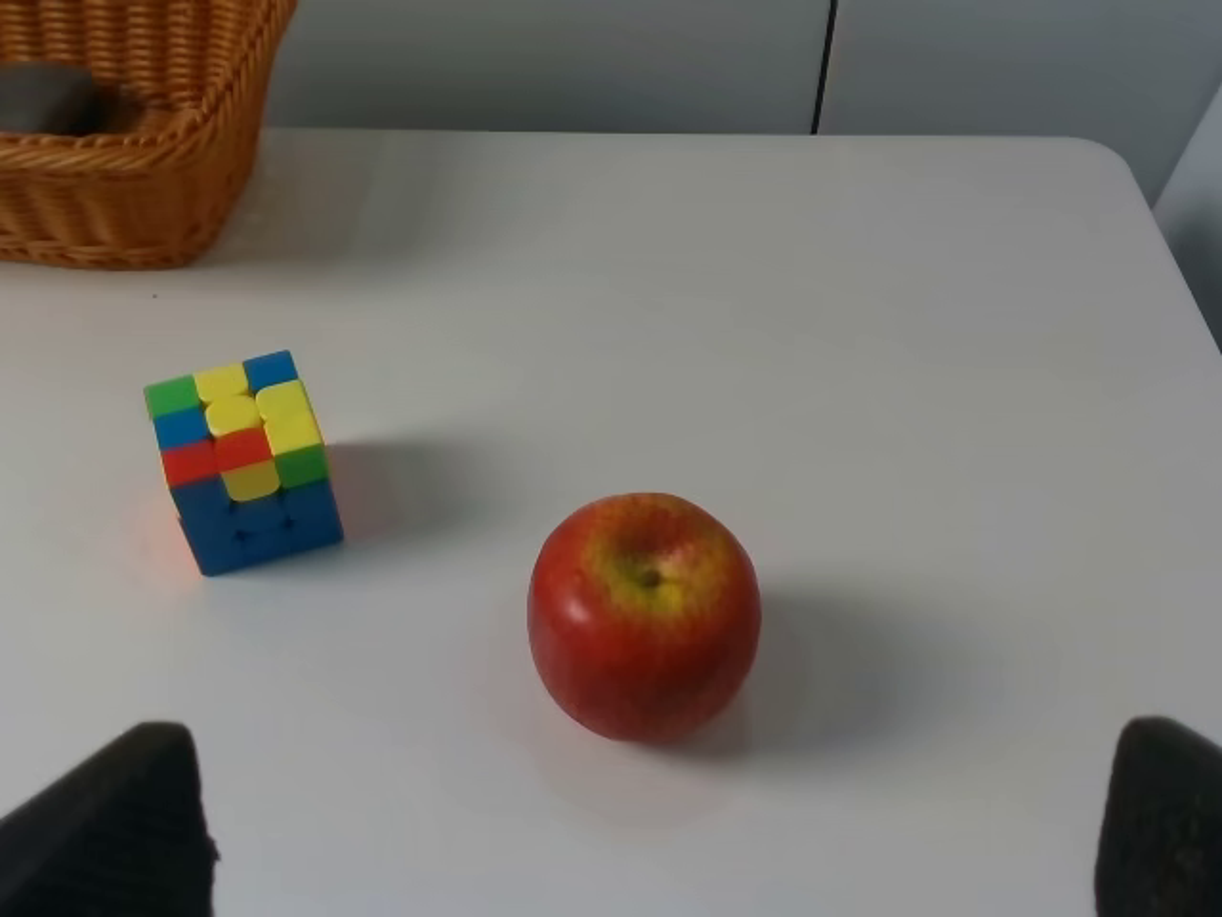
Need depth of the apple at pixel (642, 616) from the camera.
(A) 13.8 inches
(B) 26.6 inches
A
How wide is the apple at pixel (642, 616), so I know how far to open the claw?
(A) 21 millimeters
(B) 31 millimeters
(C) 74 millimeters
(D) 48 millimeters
C
